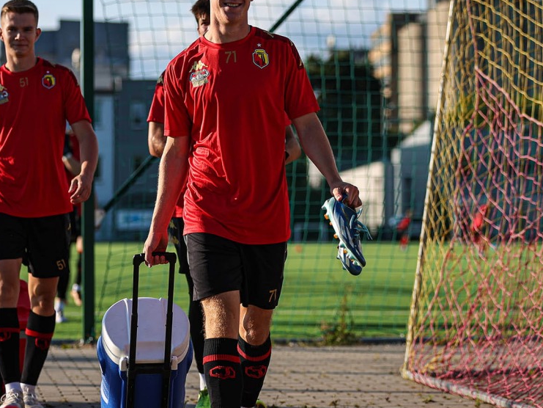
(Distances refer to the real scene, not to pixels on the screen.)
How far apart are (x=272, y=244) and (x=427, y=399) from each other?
2578 mm

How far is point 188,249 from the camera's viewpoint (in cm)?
396

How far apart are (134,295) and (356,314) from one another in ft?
26.7

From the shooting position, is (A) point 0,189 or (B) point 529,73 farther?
(B) point 529,73

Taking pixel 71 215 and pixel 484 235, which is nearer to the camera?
pixel 71 215

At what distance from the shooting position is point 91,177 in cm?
535

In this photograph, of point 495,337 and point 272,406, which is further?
point 495,337

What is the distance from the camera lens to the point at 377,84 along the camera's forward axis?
1402 cm

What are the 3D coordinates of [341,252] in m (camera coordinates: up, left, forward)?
(-0.18, -0.26, 3.70)

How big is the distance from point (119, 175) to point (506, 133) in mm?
4169

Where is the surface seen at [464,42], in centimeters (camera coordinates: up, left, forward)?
(115, -137, 699)

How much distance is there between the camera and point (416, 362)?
707cm

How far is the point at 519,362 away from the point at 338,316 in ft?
10.4

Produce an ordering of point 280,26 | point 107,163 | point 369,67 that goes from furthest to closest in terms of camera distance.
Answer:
point 107,163 > point 369,67 > point 280,26

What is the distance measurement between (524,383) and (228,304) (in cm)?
309

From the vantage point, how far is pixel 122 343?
4.08m

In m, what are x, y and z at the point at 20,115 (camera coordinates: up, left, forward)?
(0.48, 1.36, 5.30)

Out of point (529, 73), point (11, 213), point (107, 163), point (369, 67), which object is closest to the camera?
point (11, 213)

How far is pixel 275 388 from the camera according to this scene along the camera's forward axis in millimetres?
6461

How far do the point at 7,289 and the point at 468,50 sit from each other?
3.59m

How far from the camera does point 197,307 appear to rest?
203 inches

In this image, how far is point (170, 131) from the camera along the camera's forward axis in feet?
13.1

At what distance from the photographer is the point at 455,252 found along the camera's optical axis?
7049mm
